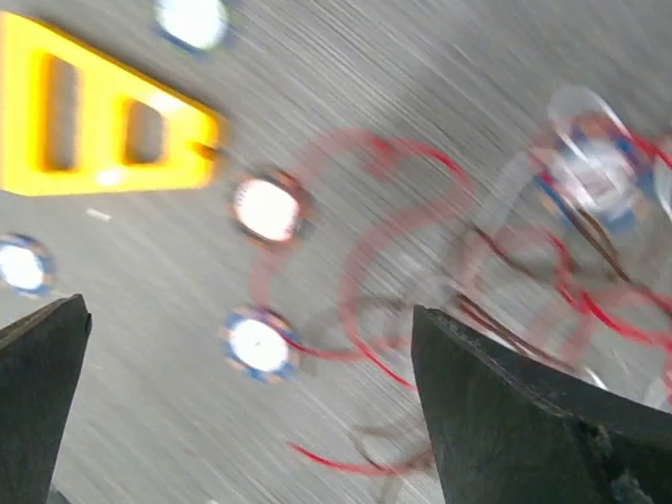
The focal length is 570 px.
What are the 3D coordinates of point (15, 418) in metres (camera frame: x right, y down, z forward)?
(-0.061, 0.032, 0.101)

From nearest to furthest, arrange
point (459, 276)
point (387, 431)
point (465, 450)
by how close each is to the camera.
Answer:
1. point (465, 450)
2. point (459, 276)
3. point (387, 431)

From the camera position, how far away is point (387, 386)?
0.290 meters

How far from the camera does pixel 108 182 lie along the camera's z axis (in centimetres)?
28.5

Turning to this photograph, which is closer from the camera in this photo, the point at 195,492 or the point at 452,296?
the point at 452,296

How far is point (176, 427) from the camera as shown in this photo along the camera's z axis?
0.332m

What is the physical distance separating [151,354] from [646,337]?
0.806 feet

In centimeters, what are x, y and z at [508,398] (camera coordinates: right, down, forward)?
(2.8, 2.4, 9.8)

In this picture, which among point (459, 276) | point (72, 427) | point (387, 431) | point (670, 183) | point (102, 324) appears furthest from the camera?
point (72, 427)

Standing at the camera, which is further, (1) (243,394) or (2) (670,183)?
(1) (243,394)

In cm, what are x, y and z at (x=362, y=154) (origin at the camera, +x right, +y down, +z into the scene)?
(1.1, -4.4, 26.5)

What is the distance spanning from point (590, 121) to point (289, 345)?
169mm

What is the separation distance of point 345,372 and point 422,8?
0.172m

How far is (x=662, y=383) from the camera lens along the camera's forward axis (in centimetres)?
25.7

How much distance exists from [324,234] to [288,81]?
7.3cm

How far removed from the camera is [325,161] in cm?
26.9

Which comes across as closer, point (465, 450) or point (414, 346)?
point (465, 450)

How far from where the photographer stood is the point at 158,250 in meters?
0.305

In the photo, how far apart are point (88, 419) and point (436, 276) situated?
24.0 cm

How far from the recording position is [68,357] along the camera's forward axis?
131 mm

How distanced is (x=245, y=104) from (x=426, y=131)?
3.37 inches

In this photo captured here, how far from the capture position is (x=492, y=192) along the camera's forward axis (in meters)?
0.255

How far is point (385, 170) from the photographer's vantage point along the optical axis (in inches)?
10.39
